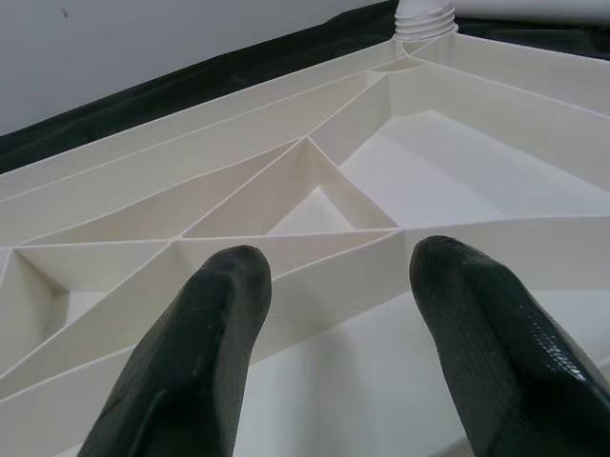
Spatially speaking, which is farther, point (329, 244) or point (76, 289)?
point (76, 289)

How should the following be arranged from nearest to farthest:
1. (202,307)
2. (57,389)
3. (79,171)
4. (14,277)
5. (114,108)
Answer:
(202,307) < (57,389) < (14,277) < (79,171) < (114,108)

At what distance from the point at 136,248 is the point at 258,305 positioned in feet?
0.365

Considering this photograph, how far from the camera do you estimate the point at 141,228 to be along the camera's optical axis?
21.3cm

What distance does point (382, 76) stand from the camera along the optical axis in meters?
0.281

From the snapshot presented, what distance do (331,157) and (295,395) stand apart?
0.500ft

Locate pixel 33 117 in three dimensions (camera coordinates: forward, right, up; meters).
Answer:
(0.516, -0.366, 0.146)

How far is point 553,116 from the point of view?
7.78 inches

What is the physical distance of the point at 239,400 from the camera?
7.7 cm

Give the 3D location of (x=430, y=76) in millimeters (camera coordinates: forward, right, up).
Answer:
(271, 85, 105)

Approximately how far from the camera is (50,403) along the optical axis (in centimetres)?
12.6

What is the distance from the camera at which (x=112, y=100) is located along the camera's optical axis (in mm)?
497

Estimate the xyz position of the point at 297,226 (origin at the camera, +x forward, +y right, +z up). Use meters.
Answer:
(0.212, -0.006, 0.001)

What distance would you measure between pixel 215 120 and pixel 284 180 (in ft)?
0.341

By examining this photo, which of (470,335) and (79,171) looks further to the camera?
(79,171)

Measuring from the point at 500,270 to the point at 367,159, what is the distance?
0.179 m

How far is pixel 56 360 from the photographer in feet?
0.457

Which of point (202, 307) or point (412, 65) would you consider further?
point (412, 65)

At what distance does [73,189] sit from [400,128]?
0.726 ft

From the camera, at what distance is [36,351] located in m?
0.134

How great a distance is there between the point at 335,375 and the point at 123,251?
0.116m

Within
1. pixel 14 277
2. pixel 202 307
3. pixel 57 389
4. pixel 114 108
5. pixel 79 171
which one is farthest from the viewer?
pixel 114 108

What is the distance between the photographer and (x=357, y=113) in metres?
0.265
